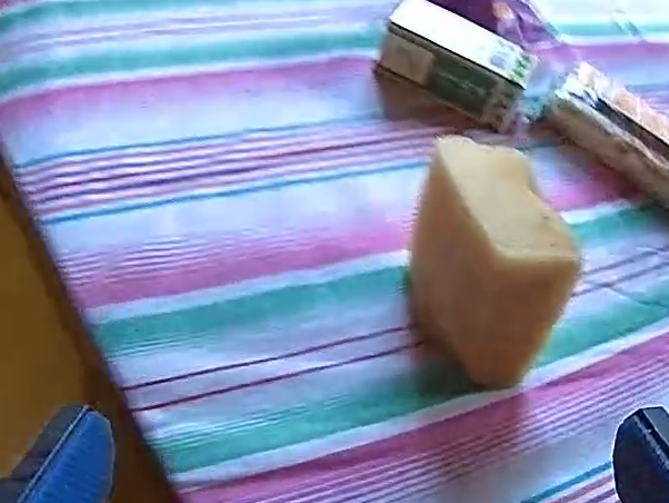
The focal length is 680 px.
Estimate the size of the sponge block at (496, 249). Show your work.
Physical size ≈ 7.8 cm
Opposite edges: (468, 374), (519, 153)
Apparent size = sqrt((519 - 468)^2 + (374 - 153)^2) = 227 px
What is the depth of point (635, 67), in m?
0.390
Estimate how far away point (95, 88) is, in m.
0.282
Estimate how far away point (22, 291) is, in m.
0.220
